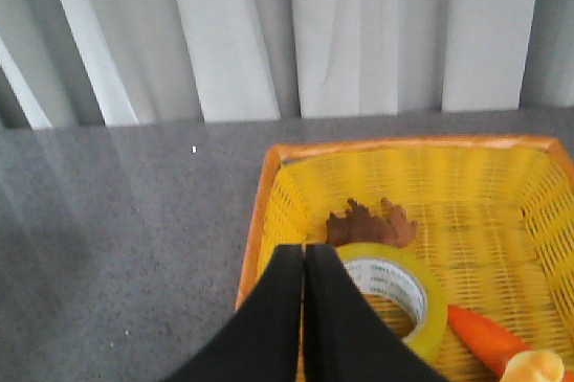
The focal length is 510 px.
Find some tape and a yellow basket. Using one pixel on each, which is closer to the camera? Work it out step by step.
Tape: pixel (382, 270), depth: about 41.9 cm
Yellow basket: pixel (520, 242), depth: about 47.4 cm
Depths: 41.9 < 47.4
Closer: tape
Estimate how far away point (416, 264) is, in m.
0.408
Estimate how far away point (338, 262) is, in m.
0.102
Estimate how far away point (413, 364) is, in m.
0.068
